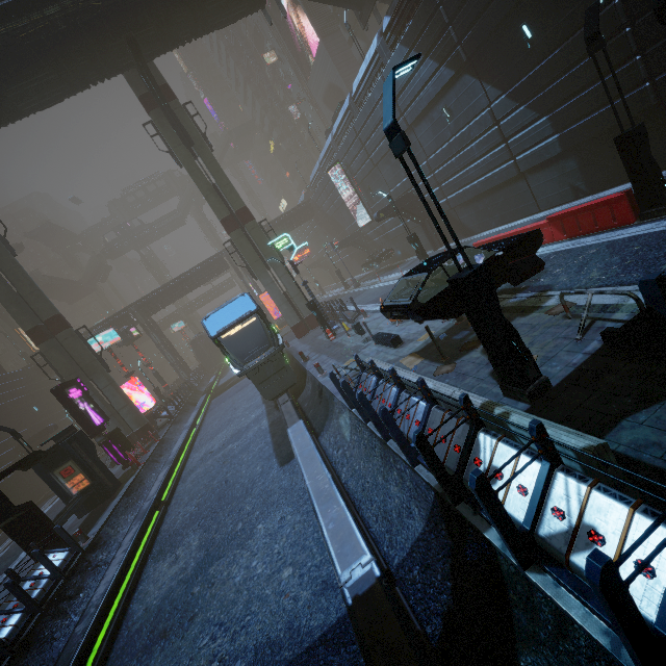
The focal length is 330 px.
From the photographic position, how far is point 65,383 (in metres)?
18.8

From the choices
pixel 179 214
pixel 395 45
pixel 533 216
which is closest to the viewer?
pixel 533 216

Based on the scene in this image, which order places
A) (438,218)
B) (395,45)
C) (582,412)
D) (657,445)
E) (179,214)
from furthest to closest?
1. (179,214)
2. (438,218)
3. (395,45)
4. (582,412)
5. (657,445)

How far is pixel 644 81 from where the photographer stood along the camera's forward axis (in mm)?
11539

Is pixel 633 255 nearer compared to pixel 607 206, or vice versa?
pixel 633 255

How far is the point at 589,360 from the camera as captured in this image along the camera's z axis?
19.0ft

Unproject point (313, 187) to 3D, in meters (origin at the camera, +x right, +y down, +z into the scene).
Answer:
(-2.46, -18.55, 42.56)

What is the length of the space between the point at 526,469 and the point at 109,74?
28.5 metres

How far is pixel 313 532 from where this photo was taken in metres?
7.57

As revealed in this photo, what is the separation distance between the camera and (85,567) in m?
11.0

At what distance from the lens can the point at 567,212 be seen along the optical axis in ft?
36.9

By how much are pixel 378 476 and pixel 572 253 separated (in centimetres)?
909

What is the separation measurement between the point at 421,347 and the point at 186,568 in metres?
9.23

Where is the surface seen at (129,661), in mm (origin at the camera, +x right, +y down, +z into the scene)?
(-4439, 7163, 7266)

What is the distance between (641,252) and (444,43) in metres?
15.2

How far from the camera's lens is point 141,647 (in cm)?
744

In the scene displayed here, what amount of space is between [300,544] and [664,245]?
1085cm

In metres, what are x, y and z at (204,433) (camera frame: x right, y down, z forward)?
(-8.22, 6.42, 21.30)

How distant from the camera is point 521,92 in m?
14.8

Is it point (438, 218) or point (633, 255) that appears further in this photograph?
point (438, 218)

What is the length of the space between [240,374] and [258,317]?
10.7ft

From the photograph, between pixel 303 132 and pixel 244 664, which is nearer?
pixel 244 664

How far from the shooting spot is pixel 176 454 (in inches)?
695
